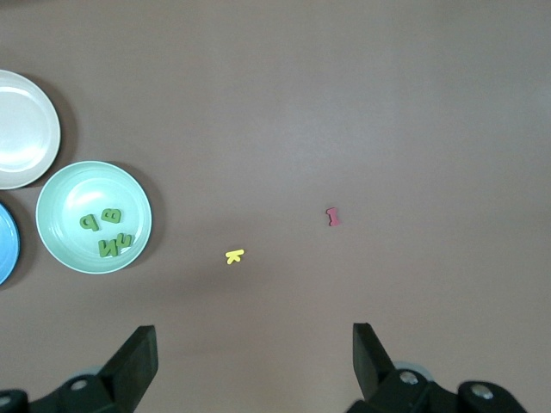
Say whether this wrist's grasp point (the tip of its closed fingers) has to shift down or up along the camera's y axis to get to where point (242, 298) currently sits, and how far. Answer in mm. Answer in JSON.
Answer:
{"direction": "down", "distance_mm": 111}

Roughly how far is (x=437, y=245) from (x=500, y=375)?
303mm

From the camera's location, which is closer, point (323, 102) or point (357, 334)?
point (357, 334)

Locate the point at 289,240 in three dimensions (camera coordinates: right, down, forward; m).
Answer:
(0.023, 0.060, 0.617)

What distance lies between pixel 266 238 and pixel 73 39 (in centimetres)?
48.2

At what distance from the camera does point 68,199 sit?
0.59 meters

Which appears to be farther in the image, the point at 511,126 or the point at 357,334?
the point at 511,126

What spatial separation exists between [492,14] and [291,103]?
1.294 feet

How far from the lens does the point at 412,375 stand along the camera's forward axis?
103 mm

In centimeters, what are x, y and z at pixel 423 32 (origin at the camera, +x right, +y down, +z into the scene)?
(26.0, -31.4, 58.9)

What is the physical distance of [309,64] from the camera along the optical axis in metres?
0.59

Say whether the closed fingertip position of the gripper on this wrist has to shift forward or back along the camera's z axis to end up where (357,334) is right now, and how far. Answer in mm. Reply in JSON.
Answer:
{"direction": "back", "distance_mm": 23}

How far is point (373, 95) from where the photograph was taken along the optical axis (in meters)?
0.60

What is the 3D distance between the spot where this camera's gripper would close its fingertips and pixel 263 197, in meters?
0.45

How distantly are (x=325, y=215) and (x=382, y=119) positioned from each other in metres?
0.20

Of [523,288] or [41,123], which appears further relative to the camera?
[523,288]

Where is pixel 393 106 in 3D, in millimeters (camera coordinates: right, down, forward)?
(209, -184, 600)

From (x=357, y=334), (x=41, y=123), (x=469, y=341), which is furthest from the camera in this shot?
(x=469, y=341)

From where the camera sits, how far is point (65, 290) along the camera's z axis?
24.01 inches

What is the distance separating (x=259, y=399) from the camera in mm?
647

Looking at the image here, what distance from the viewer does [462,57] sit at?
1.954 feet

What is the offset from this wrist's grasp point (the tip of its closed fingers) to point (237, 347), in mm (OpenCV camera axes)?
(-66, 206, 470)

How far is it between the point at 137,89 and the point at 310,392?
2.146ft

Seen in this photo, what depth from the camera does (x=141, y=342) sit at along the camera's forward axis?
132mm

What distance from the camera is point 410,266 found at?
63.1 centimetres

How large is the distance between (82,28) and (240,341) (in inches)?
24.59

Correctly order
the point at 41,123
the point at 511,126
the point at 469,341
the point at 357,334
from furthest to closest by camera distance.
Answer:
the point at 469,341 → the point at 511,126 → the point at 41,123 → the point at 357,334
